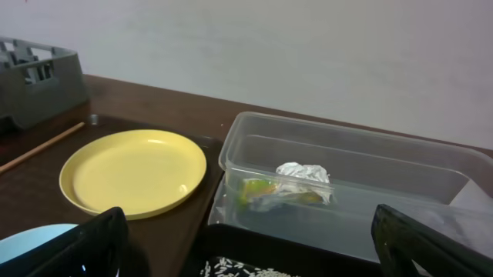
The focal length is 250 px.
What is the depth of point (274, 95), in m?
0.607
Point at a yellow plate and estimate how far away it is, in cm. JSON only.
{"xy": [135, 171], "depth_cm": 35.9}
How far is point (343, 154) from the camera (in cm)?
34.7
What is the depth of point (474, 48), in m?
0.481
